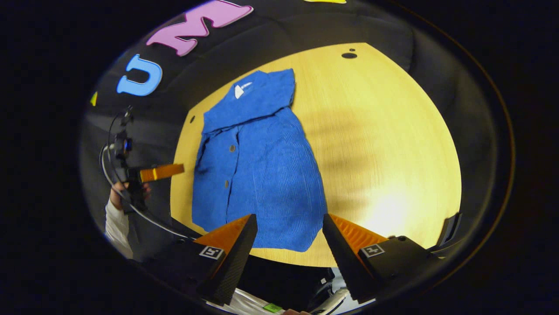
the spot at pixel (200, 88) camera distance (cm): 57.1
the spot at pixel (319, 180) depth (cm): 24.3
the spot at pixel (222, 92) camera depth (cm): 58.2
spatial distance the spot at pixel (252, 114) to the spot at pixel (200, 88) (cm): 49.0
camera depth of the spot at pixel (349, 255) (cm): 6.3
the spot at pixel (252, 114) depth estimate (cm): 38.6
